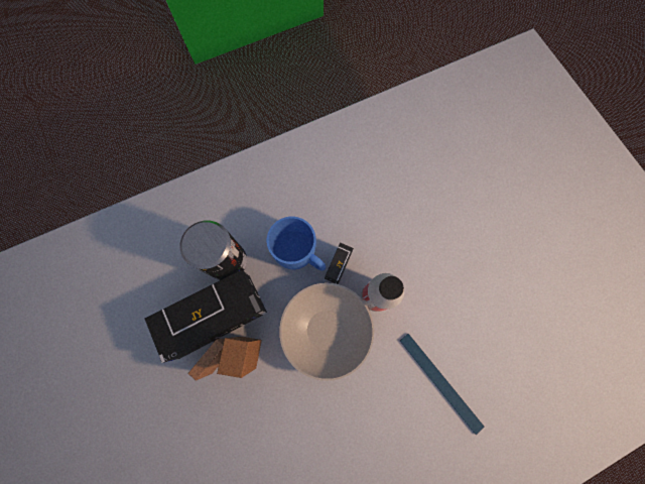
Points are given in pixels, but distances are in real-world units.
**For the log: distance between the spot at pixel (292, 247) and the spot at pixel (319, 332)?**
14.3 cm.

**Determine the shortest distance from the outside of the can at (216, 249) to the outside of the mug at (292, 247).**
4.1 cm.

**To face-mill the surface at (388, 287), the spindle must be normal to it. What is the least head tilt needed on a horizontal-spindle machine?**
90 deg.

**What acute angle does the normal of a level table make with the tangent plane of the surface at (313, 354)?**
59 deg.

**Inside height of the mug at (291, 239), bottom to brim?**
6.2 cm.

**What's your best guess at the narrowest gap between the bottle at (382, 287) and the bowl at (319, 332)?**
0.5 cm.

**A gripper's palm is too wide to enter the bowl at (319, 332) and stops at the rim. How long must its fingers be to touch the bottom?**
4.4 cm.

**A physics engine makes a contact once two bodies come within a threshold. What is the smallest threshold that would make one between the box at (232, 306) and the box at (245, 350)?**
1.4 cm.

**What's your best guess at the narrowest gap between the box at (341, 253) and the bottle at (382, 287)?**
4.0 cm.

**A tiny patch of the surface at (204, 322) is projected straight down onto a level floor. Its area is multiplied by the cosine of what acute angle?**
0 deg.

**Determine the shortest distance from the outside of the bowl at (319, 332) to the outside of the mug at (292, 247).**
2.1 cm.

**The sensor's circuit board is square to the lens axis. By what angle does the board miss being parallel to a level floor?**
14 deg.

